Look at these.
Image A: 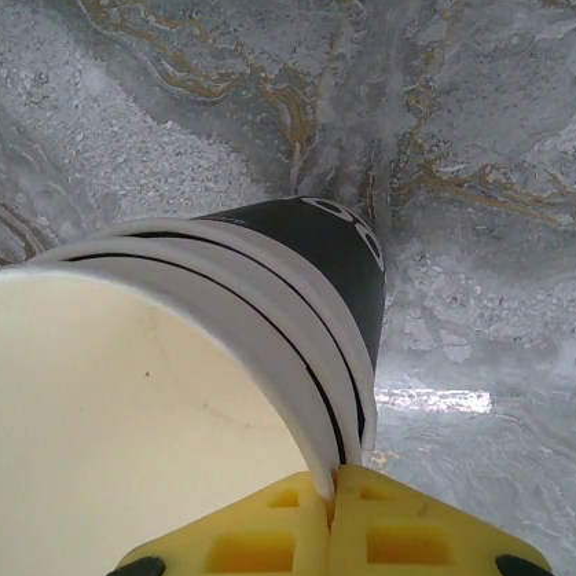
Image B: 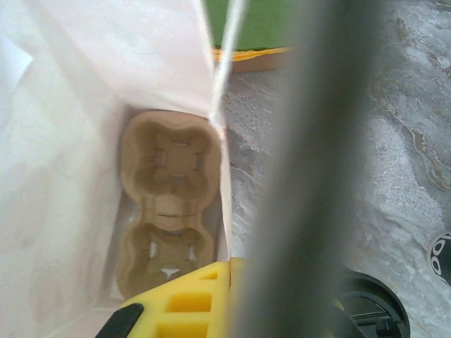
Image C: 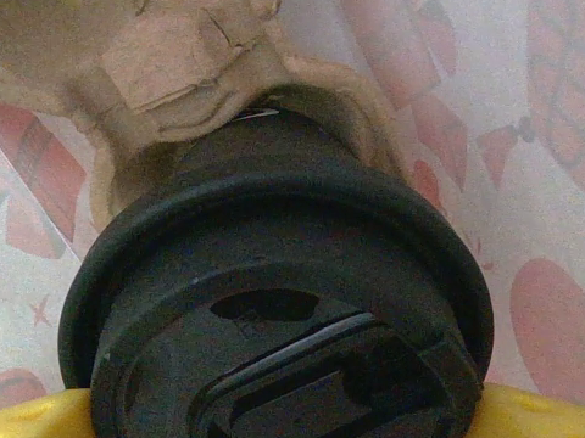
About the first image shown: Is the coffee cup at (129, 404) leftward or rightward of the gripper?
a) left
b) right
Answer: a
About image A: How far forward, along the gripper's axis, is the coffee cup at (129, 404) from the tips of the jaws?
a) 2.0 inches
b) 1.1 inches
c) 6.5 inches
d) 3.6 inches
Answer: a
